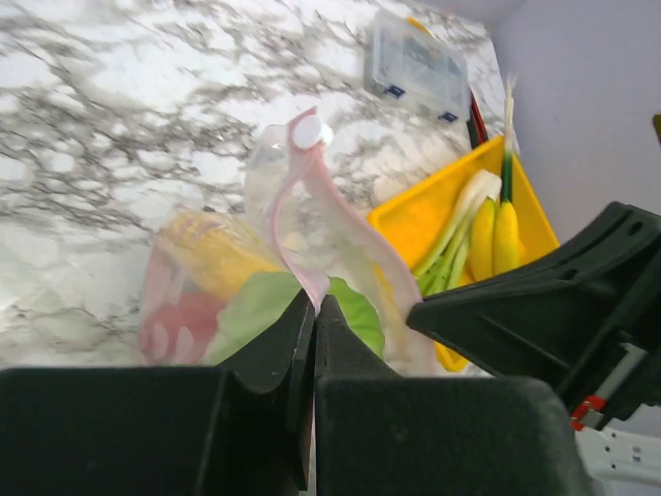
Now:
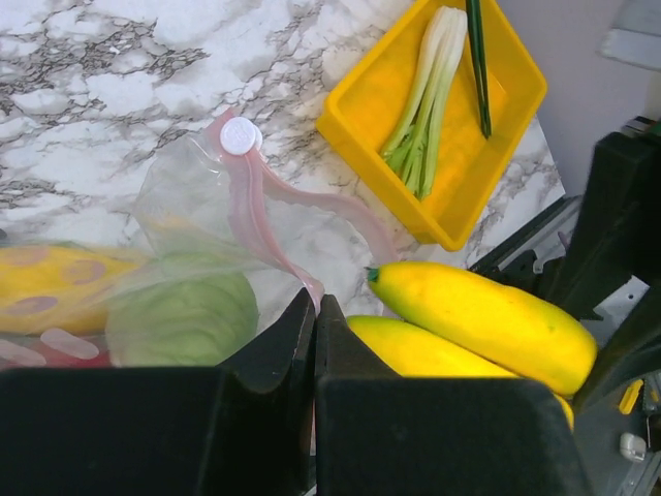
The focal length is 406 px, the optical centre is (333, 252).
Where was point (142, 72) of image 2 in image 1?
[234, 158]
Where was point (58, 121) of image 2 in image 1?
[162, 175]
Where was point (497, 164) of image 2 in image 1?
hidden
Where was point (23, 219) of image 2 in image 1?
[107, 239]
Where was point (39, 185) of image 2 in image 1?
[130, 217]
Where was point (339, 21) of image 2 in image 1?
[394, 159]
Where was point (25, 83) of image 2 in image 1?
[150, 144]
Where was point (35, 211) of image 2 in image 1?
[119, 236]
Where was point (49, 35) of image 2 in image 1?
[179, 117]
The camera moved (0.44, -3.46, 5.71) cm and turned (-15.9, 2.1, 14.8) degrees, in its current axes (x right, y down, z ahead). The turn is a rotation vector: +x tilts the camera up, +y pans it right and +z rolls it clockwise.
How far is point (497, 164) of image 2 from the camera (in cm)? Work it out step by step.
Same point in image 1: hidden, so can't triangulate
Depth ~ 57.4 cm
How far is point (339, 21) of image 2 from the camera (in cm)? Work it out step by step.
Same point in image 1: (394, 159)
Lens distortion: small
Without the rotation = (394, 159) rotated by (15.9, -2.1, -14.8) degrees = (341, 18)
Disparity in y = 18 - 21 = -3 px, too small to triangulate
Depth ~ 52.5 cm
